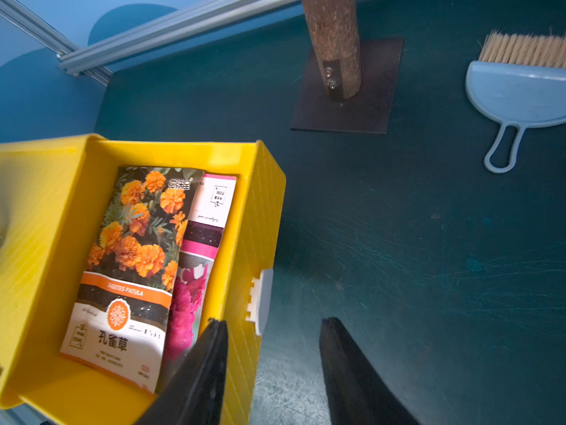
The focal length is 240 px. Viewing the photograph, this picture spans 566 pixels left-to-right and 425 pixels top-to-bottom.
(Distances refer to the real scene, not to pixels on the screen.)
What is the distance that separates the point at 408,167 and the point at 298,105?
190mm

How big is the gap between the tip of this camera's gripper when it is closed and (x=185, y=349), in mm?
129

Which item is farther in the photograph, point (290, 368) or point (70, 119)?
point (70, 119)

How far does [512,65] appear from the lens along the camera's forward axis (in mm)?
290

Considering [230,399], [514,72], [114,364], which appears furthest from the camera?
[514,72]

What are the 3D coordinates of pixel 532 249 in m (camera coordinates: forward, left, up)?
(0.254, -0.245, -0.034)

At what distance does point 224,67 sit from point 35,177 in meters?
0.384

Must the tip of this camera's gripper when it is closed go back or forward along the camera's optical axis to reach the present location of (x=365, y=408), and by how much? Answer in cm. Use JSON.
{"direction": "back", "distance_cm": 3.2}

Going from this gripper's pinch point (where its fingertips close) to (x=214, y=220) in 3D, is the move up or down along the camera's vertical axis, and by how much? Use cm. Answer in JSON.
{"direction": "up", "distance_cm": 4.2}

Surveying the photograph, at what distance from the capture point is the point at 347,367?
0.076 m

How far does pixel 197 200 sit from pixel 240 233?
0.088 m

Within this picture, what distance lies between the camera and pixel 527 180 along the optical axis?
26.7 cm

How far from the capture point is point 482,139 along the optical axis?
11.39 inches

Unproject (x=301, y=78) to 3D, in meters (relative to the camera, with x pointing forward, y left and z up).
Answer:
(0.397, -0.030, 0.211)

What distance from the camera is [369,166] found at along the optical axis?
327 mm

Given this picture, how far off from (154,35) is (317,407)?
653 mm

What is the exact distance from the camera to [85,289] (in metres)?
0.204

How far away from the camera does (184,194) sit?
0.205 meters

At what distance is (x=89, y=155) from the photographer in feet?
0.617

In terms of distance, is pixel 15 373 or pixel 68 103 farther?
pixel 68 103

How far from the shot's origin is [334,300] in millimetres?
305

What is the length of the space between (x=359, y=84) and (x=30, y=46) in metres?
0.758

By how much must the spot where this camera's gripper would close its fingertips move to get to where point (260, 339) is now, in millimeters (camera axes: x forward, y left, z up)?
(83, 16, -40)

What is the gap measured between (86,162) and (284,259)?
24.7 centimetres

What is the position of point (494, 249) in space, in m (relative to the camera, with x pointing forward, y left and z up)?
(0.264, -0.218, -0.036)

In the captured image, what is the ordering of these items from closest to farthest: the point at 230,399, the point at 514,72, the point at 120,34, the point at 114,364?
the point at 230,399 → the point at 114,364 → the point at 514,72 → the point at 120,34

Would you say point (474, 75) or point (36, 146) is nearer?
point (36, 146)
